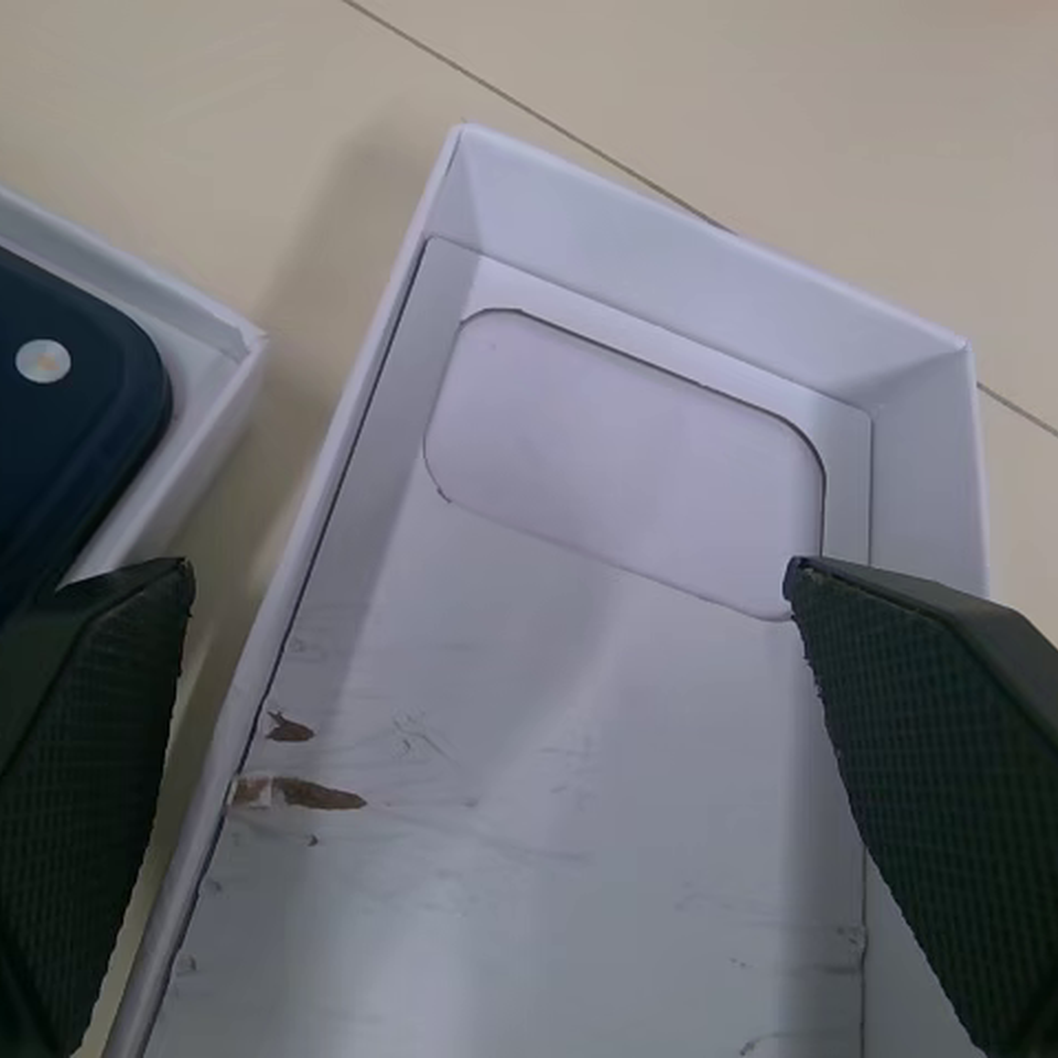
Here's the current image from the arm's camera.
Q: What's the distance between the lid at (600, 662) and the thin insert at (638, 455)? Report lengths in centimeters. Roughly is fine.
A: 4
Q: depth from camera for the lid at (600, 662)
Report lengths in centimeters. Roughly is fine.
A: 13
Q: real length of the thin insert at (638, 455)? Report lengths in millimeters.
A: 72
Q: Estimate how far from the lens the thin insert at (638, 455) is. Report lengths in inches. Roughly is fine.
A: 6
